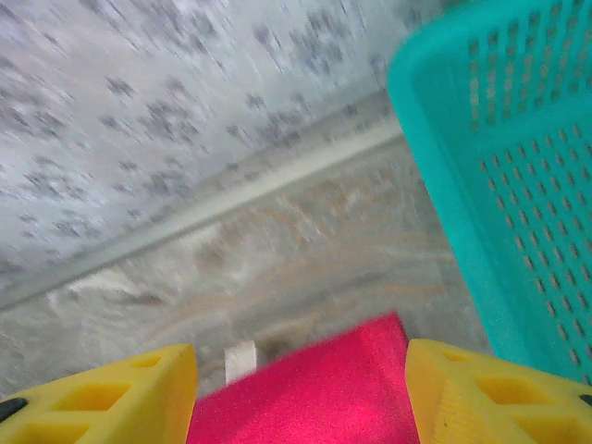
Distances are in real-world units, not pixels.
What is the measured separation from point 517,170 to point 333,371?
190 mm

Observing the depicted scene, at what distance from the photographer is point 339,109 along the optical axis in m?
0.291

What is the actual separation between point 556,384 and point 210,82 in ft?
0.743

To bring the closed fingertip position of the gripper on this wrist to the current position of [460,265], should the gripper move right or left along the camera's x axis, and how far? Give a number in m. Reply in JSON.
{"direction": "right", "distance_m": 0.072}

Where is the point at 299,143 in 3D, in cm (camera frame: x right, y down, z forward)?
(0.2, -6.9, 32.0)

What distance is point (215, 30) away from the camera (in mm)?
196

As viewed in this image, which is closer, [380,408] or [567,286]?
[380,408]

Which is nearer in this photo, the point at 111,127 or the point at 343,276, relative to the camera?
the point at 111,127

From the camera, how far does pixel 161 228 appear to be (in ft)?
1.203

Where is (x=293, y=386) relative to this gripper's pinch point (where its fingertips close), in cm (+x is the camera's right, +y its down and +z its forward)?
(-0.3, 6.6, 13.0)

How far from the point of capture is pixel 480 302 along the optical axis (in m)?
0.154

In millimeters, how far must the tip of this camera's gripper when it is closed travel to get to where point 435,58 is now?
175

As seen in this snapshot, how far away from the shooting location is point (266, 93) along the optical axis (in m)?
0.252

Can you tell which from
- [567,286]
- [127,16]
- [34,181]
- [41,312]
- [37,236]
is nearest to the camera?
[127,16]

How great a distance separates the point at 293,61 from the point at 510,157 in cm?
16.9

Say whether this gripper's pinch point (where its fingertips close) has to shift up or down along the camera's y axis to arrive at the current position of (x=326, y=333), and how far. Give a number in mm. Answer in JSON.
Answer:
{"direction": "down", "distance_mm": 51}

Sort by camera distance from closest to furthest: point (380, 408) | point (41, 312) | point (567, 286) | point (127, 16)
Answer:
point (127, 16)
point (380, 408)
point (567, 286)
point (41, 312)

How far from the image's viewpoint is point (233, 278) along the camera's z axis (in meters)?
0.320

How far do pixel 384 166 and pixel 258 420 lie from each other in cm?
20.6

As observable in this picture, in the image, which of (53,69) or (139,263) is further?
(139,263)

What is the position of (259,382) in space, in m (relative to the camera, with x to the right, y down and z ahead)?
(-0.025, 0.105, 0.235)

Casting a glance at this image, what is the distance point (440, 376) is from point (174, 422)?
5.8 centimetres

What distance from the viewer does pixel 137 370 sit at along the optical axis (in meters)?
0.075

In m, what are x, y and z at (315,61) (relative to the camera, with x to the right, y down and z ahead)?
(0.012, -0.106, 0.237)

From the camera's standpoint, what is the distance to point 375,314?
0.270 m

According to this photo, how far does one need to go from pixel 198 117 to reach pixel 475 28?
179 millimetres

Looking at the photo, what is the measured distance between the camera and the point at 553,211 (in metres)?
0.243
